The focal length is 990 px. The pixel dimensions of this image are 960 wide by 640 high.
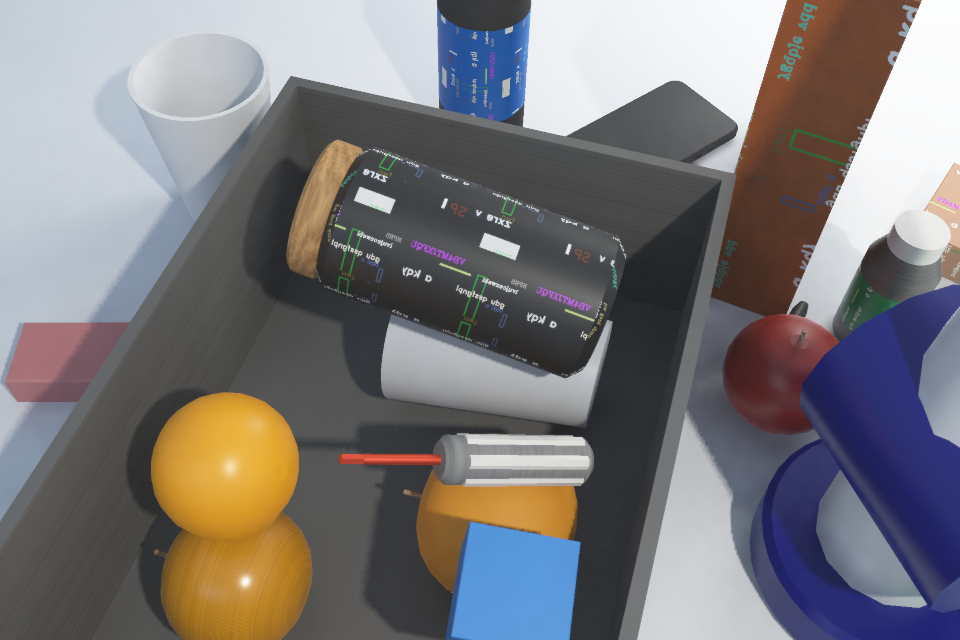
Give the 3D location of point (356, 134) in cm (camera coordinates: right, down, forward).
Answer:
(-7.3, -11.0, 59.0)

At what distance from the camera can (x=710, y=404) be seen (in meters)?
0.590

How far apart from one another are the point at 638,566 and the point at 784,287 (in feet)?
0.864

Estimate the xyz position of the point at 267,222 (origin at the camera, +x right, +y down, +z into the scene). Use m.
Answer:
(-0.124, -0.057, 0.582)

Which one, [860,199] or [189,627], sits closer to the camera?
[189,627]

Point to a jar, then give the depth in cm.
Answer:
(456,257), 45.1 cm

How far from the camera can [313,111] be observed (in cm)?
58.6

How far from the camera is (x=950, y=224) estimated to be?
0.641m

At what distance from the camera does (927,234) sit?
54.7 cm

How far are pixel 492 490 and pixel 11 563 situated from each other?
0.206m

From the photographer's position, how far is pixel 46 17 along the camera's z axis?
31.50 inches

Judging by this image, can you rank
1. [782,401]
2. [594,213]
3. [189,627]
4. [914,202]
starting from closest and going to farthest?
[189,627] < [782,401] < [594,213] < [914,202]

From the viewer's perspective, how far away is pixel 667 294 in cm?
61.8

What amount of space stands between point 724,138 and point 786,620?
1.171ft

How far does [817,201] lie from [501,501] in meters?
0.245

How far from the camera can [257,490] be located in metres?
0.420

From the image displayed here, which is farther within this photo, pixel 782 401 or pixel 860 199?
pixel 860 199

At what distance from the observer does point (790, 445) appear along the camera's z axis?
0.574 m

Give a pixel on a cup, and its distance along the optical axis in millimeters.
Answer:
(200,90), 643 millimeters
